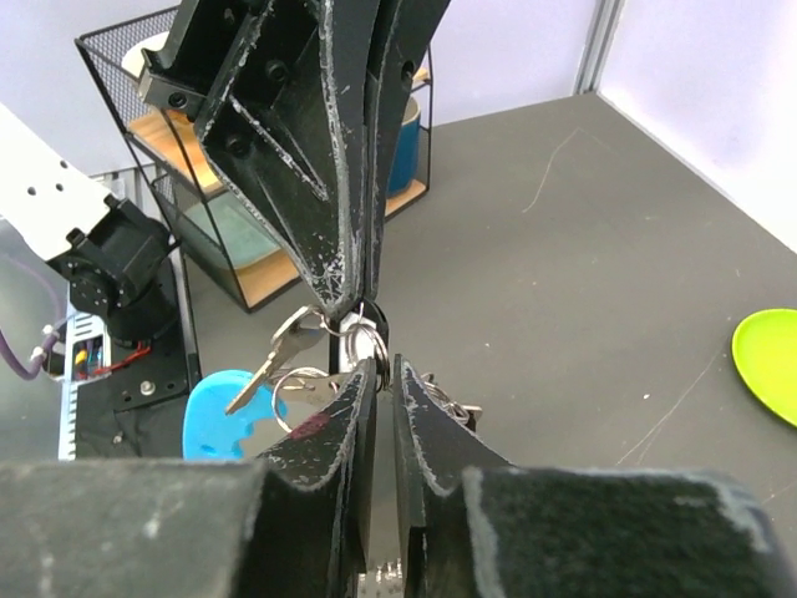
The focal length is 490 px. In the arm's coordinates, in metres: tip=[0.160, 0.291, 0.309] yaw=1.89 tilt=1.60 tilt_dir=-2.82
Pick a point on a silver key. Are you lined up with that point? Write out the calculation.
Silver key: at (294, 336)
Spot straight below the gripper: (386, 585)
Offset right in the picture ≈ -0.031 m
Offset up in the picture ≈ 0.015 m
Picture right, in the arm's axes = (cos(yaw), sin(yaw)) = (cos(1.89), sin(1.89)) = (-0.314, 0.949)
Picture up, in the arm's axes = (-sin(yaw), cos(yaw)) = (-0.949, -0.314)
Move = offset right × picture right + offset up × picture up = -0.031 × (-0.314, 0.949) + 0.015 × (-0.949, -0.314) = (-0.005, -0.034) m
New position = tip + move = (0.160, 0.291) + (-0.005, -0.034) = (0.155, 0.257) m
Length of the move = √((-0.005)² + (-0.034)²) = 0.034 m
Lined up (within 0.02 m)? 0.034 ≥ 0.02, so no
